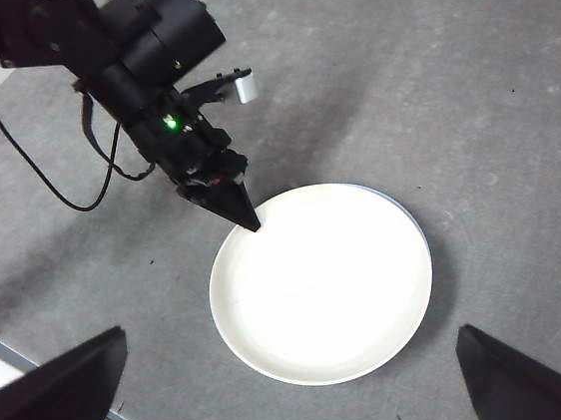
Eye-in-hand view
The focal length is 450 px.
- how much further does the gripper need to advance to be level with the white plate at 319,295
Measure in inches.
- 11.6in
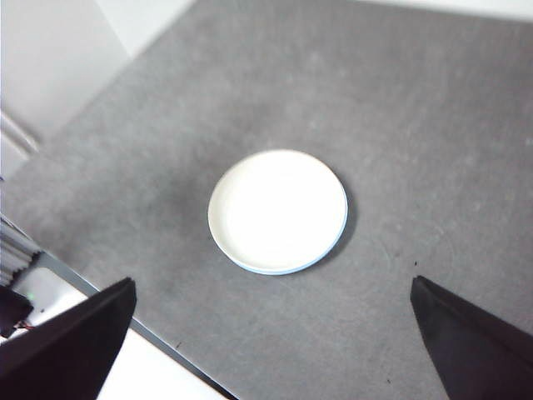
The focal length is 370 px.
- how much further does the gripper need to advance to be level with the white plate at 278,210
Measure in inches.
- 16.4in
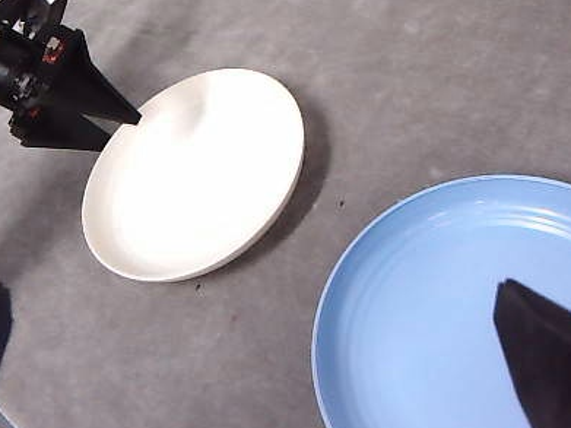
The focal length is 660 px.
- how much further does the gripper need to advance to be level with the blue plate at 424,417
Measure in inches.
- 6.9in
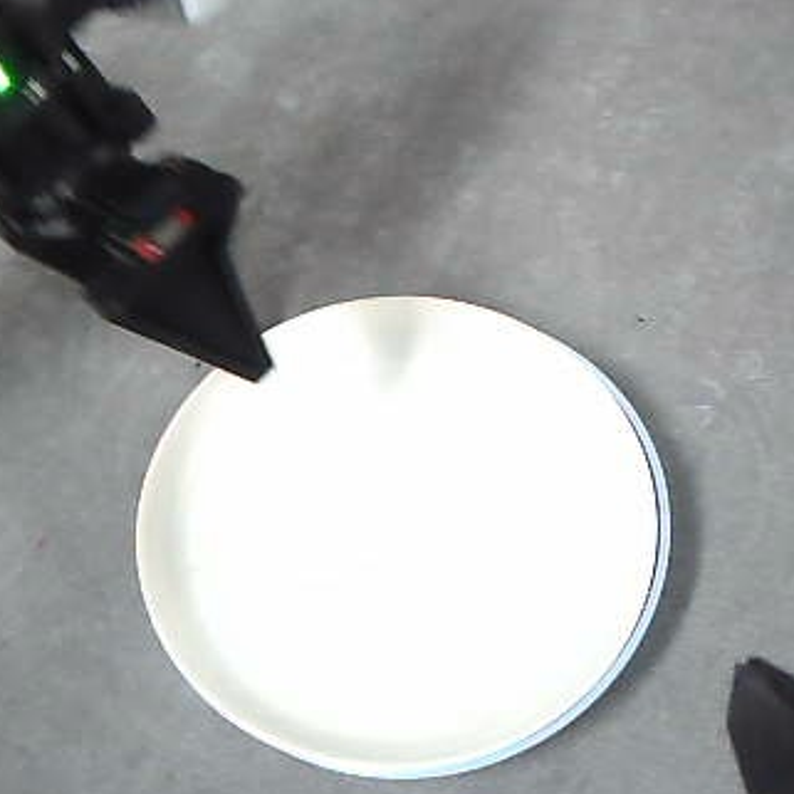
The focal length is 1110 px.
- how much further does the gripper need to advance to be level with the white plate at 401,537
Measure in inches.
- 12.1in
